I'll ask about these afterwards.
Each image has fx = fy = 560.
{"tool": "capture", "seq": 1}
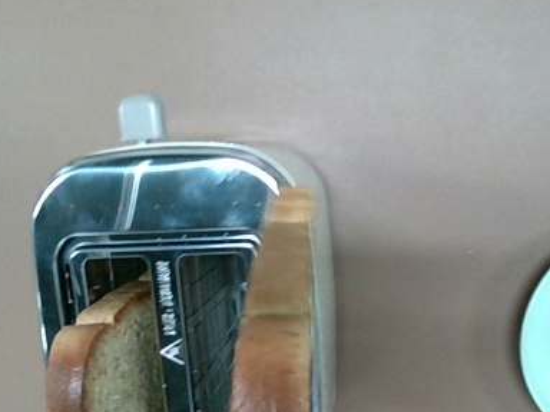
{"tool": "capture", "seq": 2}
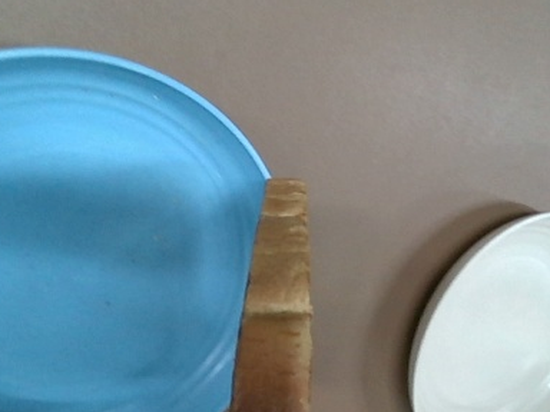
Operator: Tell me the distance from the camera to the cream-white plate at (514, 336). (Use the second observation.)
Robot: roughly 406 mm
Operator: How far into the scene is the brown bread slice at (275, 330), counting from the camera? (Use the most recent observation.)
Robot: roughly 118 mm
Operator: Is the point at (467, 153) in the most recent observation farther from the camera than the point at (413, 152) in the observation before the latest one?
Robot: no
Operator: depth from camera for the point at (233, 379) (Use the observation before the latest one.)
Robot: roughly 123 mm
